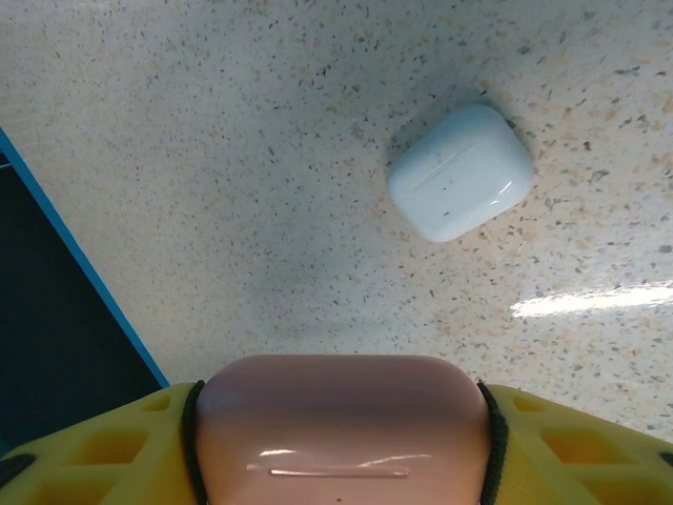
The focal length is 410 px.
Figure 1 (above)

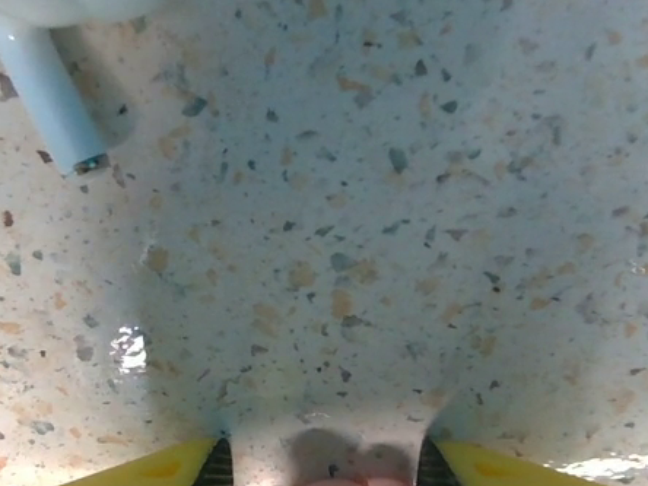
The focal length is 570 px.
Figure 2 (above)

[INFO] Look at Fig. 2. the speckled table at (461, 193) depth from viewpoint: 7.3 centimeters
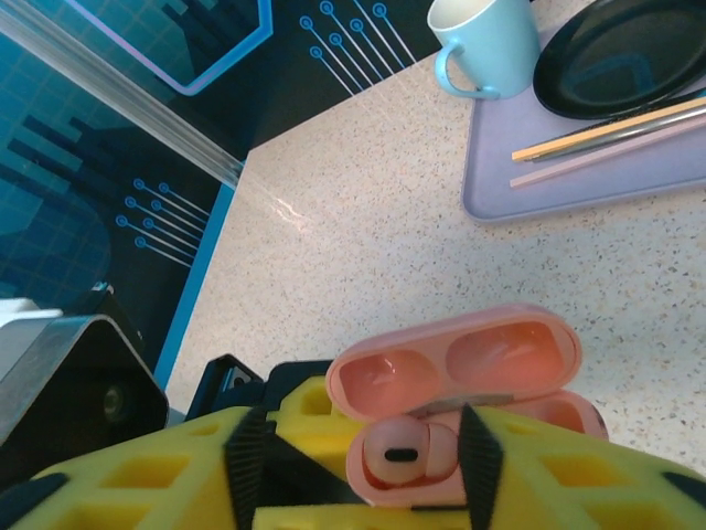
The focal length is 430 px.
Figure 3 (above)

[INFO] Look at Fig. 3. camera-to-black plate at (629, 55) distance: 35.2 centimeters
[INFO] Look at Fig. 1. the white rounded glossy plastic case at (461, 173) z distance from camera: 16.2 centimeters
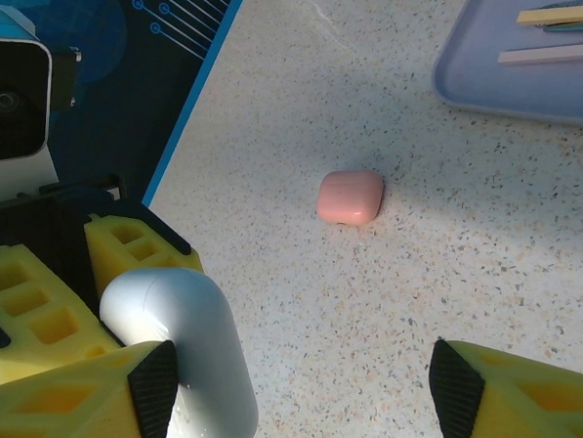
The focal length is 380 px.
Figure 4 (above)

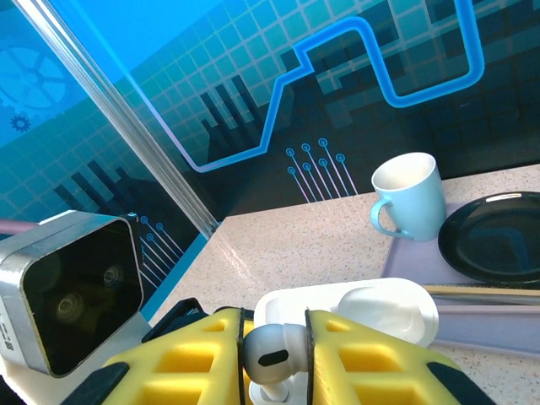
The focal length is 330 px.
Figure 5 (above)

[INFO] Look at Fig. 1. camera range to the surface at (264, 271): 30.6 centimeters
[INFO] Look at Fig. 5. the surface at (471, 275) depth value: 36.5 centimeters
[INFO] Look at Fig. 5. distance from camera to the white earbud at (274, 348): 8.2 centimeters
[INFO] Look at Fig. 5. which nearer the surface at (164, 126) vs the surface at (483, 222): the surface at (483, 222)
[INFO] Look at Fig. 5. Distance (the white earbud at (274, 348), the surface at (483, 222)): 42.9 centimeters
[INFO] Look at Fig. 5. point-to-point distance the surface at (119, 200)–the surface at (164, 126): 19.5 centimeters
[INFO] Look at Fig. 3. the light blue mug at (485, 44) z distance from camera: 37.9 centimeters
